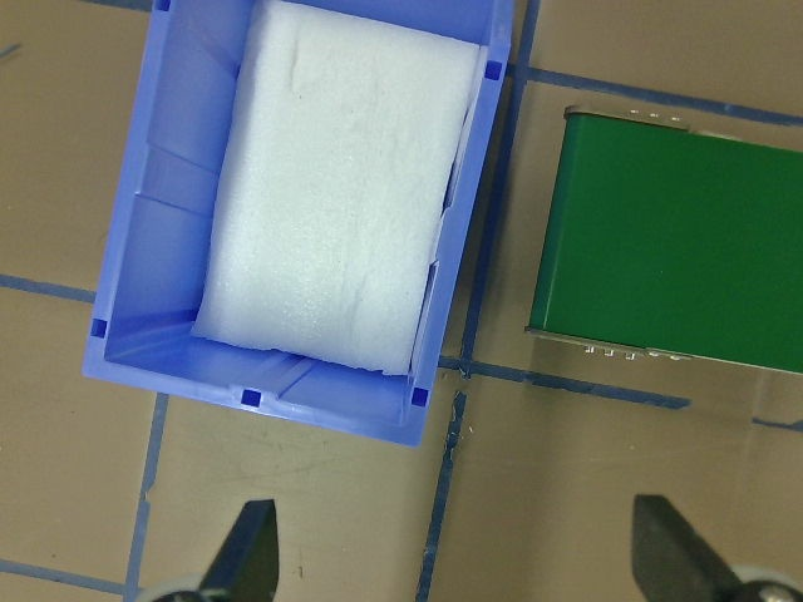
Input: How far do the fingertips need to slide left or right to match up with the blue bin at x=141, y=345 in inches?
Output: left by 7.2
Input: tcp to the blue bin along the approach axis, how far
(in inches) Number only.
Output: 8.4
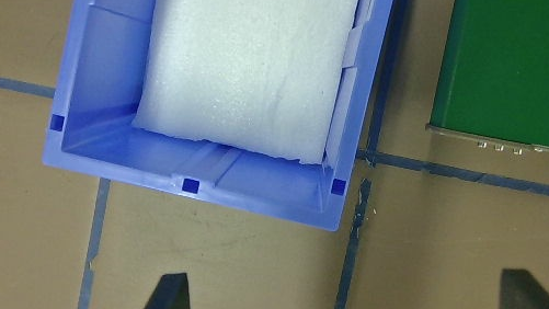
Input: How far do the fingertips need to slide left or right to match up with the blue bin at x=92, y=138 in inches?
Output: left by 6.5
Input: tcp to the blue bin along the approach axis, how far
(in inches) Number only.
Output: 8.3
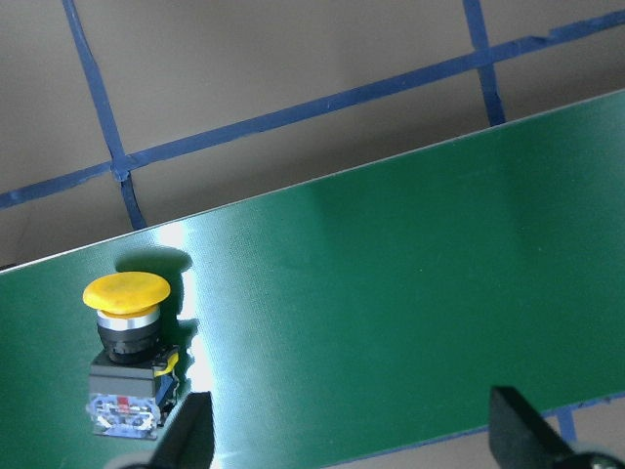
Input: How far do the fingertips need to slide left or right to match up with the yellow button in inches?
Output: left by 4.3
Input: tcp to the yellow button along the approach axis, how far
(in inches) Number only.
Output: 2.7
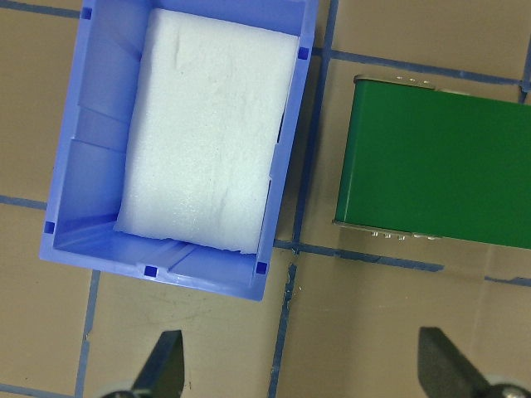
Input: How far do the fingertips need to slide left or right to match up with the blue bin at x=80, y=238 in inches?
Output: left by 7.7
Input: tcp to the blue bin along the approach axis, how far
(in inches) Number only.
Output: 8.5
